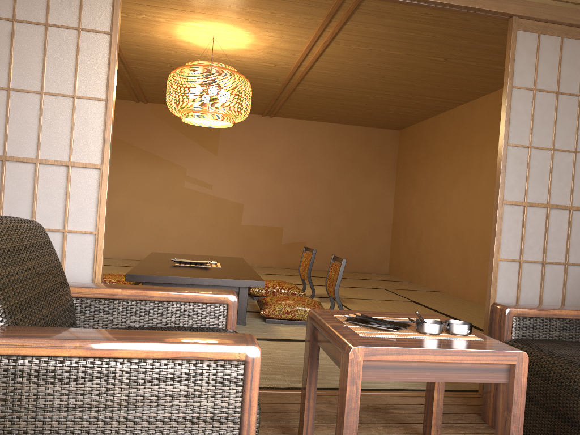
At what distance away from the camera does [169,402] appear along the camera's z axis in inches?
45.1

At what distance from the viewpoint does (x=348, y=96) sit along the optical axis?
6.59 m

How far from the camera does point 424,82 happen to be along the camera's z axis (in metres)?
5.73

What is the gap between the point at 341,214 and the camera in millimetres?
8554

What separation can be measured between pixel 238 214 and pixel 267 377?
5766mm

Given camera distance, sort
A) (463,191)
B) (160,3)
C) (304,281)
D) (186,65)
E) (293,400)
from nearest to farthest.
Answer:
(293,400) < (160,3) < (186,65) < (304,281) < (463,191)

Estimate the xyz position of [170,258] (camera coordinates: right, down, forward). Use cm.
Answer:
(-117, 30, 493)

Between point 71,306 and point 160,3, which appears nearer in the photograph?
point 71,306

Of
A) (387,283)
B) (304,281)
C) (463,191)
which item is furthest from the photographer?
(387,283)

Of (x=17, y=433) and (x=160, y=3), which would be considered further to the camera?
(x=160, y=3)

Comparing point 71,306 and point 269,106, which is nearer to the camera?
point 71,306

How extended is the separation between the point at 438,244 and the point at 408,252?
1.01m

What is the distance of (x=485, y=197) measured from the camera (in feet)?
19.4

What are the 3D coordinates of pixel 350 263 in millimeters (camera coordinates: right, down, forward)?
(1034, 609, 8605)

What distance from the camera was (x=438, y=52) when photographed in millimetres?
4724

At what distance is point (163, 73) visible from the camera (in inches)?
243

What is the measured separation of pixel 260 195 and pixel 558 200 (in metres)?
5.34

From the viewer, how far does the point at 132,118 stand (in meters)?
7.90

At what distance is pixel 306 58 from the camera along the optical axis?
5199 millimetres

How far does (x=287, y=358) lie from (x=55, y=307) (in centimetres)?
169

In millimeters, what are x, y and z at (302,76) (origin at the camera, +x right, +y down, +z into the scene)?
(140, -1740, 5794)

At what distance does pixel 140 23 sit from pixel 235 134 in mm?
3679

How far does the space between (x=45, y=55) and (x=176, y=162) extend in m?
5.93
